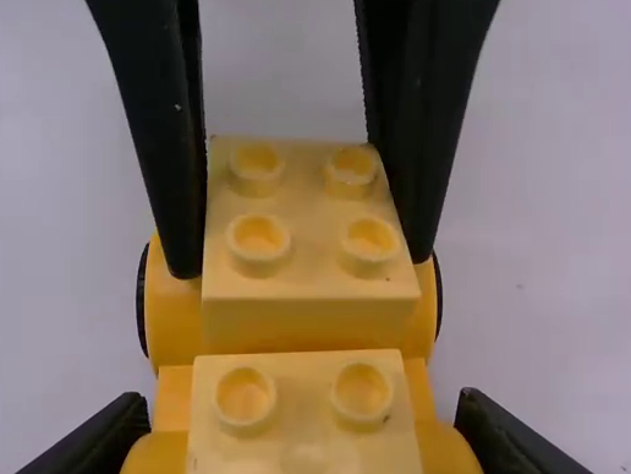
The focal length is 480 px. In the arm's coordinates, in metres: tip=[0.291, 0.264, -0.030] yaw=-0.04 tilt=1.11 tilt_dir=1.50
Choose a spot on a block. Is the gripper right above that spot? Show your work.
Block: at (302, 441)
Going straight down, the gripper lands at: (300, 418)
Error right in the image ≈ -0.001 m
Error up in the image ≈ -0.012 m
Image right, in the arm's axes = (cos(yaw), sin(yaw)) = (cos(-0.04), sin(-0.04)) = (0.999, -0.040)
Image up, in the arm's axes = (-sin(yaw), cos(yaw)) = (0.040, 0.999)
Move = error right × image right + error up × image up = -0.001 × (0.999, -0.040) + (-0.012) × (0.040, 0.999) = (-0.001, -0.012) m
Goal = tip + move = (0.291, 0.264) + (-0.001, -0.012) = (0.290, 0.252) m
Distance to move = √((-0.001)² + (-0.012)²) = 0.012 m
Lined up (within 0.02 m)? 0.012 < 0.02, so yes
